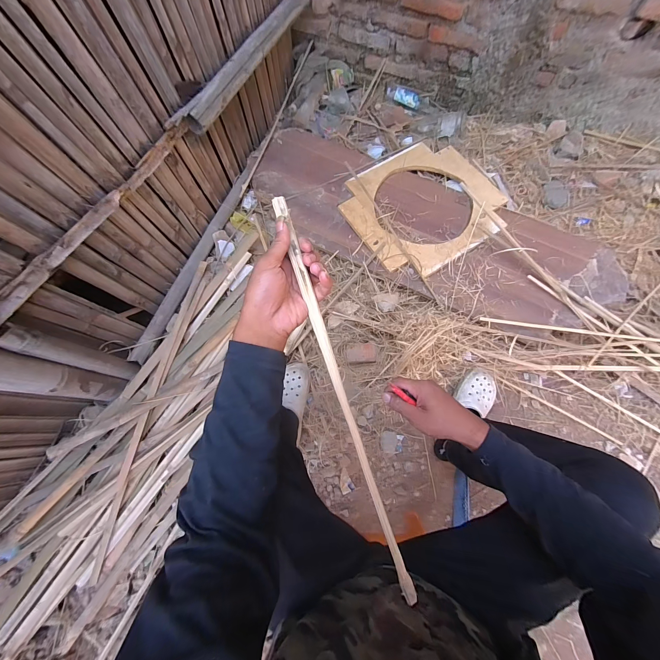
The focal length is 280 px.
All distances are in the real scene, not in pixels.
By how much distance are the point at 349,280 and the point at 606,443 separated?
33.80 inches

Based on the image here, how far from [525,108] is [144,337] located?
1556mm

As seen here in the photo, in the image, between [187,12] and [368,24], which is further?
[368,24]

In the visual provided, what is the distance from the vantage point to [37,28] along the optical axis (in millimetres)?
456

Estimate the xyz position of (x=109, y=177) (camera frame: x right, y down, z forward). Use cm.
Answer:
(-49.1, -34.0, 62.5)

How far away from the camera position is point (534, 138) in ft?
3.476

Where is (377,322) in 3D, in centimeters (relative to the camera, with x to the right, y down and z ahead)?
(14.1, -2.1, 83.4)

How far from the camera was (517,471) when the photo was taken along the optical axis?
13.47 inches

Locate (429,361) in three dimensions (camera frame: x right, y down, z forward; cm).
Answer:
(26.8, 8.6, 76.3)

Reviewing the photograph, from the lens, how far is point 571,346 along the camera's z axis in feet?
2.615

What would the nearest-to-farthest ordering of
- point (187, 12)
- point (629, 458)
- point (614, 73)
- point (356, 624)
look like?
point (356, 624)
point (187, 12)
point (629, 458)
point (614, 73)

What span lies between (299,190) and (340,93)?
0.475 meters

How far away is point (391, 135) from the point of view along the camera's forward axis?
1105 mm

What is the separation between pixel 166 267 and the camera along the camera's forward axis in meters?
0.860

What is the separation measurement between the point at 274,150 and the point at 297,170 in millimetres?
127

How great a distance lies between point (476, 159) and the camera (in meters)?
1.036

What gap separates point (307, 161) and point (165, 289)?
66.7cm

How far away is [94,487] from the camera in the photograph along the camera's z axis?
27.31 inches

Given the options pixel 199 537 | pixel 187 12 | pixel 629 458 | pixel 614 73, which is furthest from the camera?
pixel 614 73

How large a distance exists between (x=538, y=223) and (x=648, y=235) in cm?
37.0

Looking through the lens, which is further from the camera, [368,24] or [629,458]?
[368,24]

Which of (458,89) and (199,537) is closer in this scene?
(199,537)

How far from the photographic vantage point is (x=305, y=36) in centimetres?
111.9
